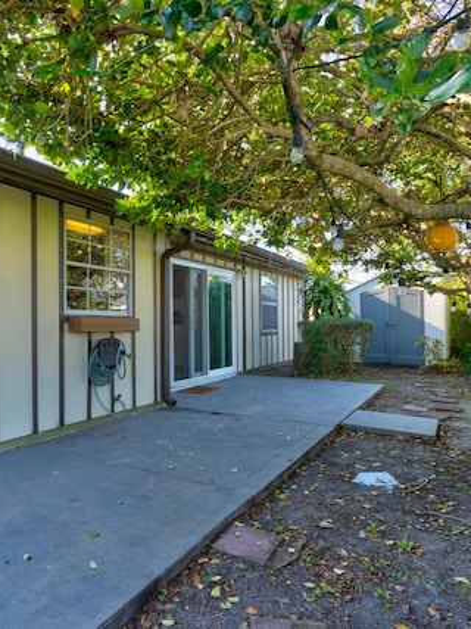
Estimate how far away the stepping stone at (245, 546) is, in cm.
237.3
